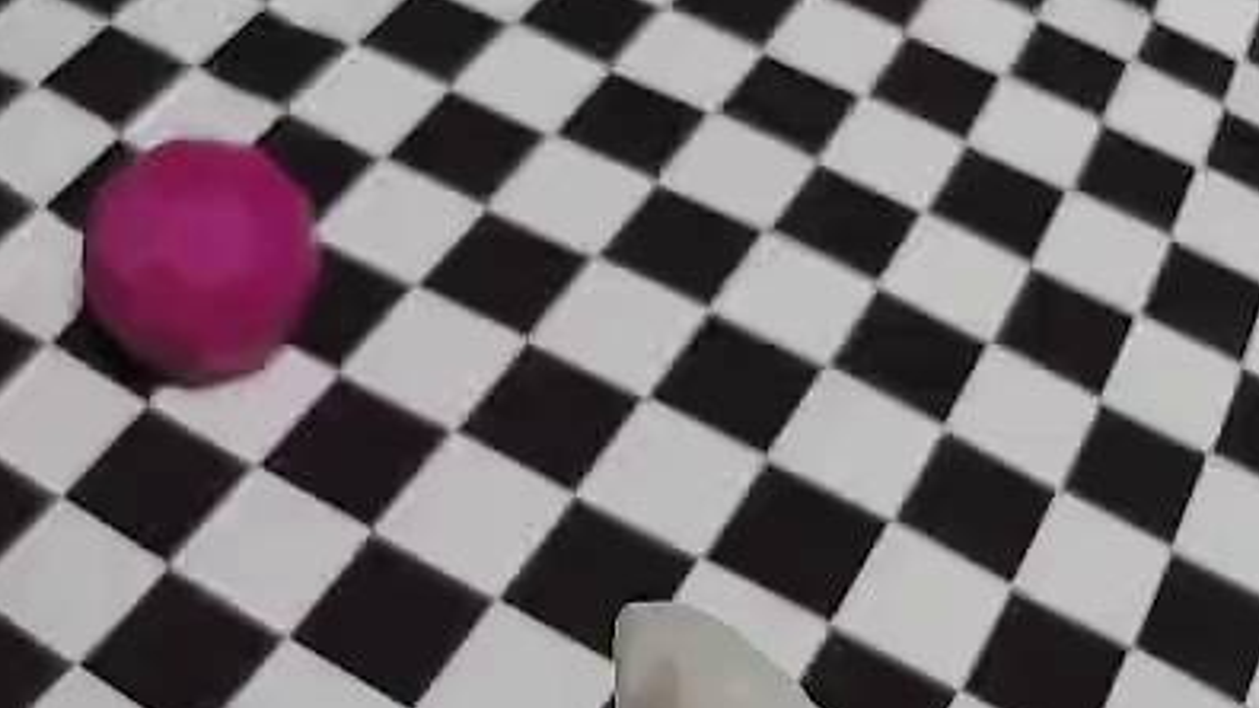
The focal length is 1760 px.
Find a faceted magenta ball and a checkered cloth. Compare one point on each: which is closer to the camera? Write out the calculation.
Faceted magenta ball: at (202, 250), depth ≈ 23.7 cm
Checkered cloth: at (846, 272), depth ≈ 27.2 cm
Depths: 23.7 < 27.2
Answer: faceted magenta ball
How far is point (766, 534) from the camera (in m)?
0.241
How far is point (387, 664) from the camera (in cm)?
22.8
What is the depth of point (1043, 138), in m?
0.293
